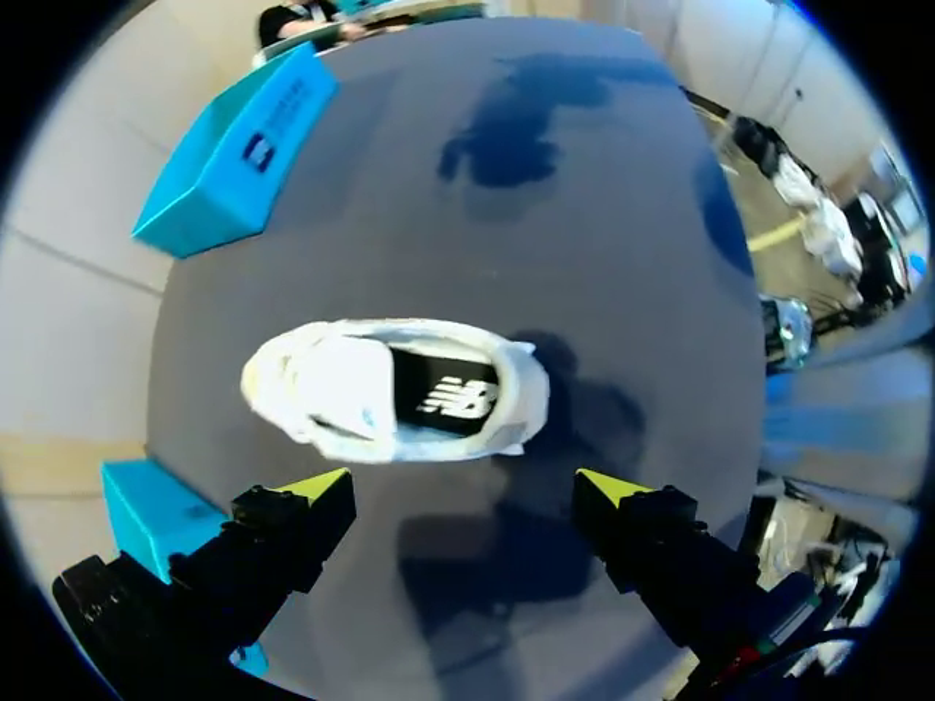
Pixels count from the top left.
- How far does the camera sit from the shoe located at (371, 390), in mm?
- Approximately 178 millimeters
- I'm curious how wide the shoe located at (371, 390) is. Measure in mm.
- Approximately 86 millimeters
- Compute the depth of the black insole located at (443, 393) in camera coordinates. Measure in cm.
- Approximately 22.9 centimeters
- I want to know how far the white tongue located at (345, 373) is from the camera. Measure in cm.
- Approximately 18.3 centimeters
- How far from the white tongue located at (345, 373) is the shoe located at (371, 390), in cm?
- Approximately 2.2 centimeters
